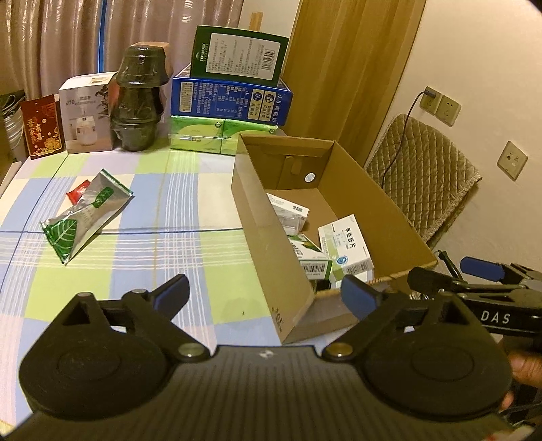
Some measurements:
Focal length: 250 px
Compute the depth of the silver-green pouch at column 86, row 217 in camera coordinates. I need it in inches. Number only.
13.3
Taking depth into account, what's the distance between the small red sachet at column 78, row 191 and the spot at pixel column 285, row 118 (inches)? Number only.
19.1
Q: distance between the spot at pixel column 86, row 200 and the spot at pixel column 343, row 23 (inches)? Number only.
33.3
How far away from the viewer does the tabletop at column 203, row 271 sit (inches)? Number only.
14.4
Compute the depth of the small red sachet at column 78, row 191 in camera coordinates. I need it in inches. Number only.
15.3
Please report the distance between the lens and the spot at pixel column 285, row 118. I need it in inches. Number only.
22.6
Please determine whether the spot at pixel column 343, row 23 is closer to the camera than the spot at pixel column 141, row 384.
no
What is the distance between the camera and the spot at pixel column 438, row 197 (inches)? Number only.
26.2
